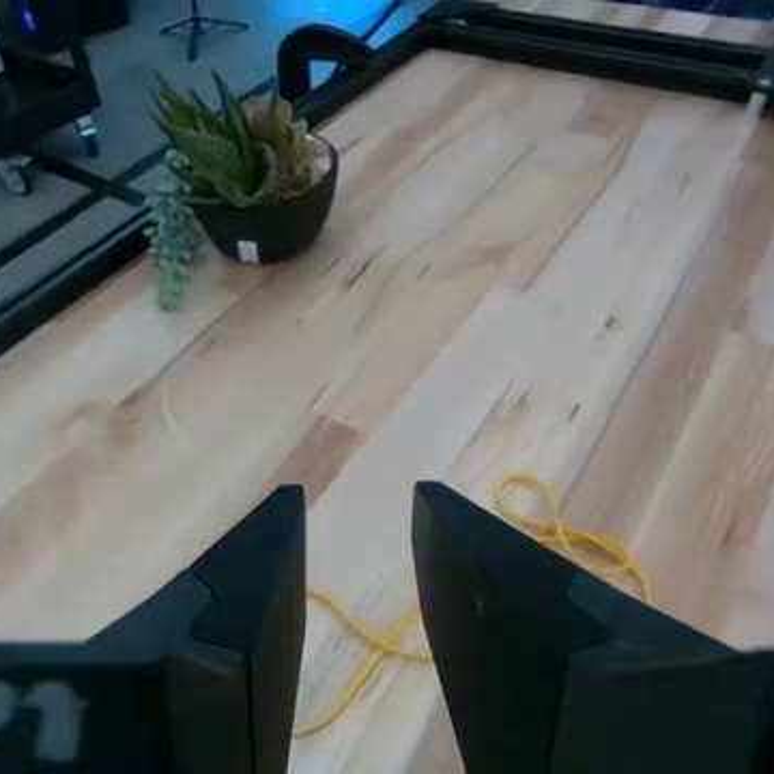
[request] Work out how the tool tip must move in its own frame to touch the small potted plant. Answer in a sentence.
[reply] To touch the small potted plant, the robot must shift its gripper 4.4 cm left, 3.0 cm up and 33.7 cm forward.
